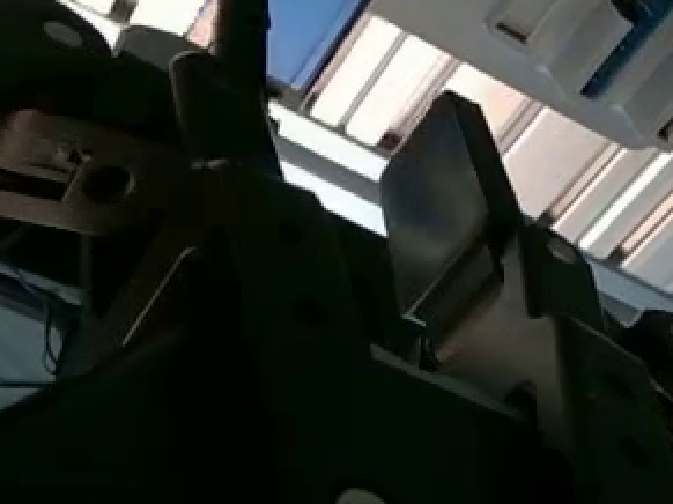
Q: Identify whichever of the spot at (x=56, y=26) and the spot at (x=91, y=445) lies farther from the camera.
A: spot at (x=56, y=26)
Q: ok so the spot at (x=540, y=68) and the spot at (x=109, y=132), which one is further away from the camera in this shot
A: spot at (x=540, y=68)
Q: Say the depth of the spot at (x=655, y=438). Give it in cm. Just the number.
A: 9.0
Q: Where along the depth axis is the spot at (x=151, y=477), counting from the camera in cm? Just the number.
A: 7.0
